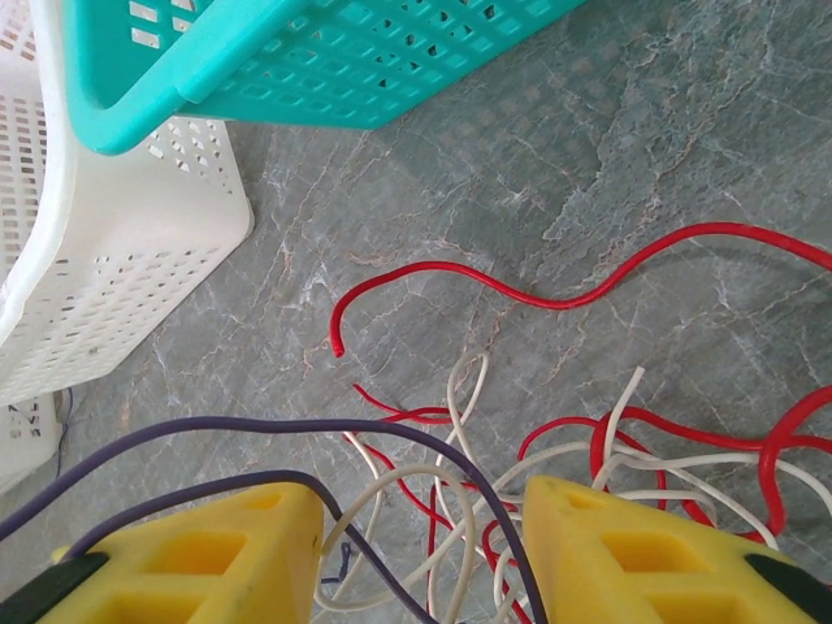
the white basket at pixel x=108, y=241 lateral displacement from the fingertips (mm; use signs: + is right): -124
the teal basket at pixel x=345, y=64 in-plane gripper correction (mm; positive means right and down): [-23, -72]
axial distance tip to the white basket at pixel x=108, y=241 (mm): 122
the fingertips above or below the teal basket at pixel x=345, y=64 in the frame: below
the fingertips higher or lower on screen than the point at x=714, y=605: higher
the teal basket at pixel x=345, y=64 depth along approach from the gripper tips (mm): 101
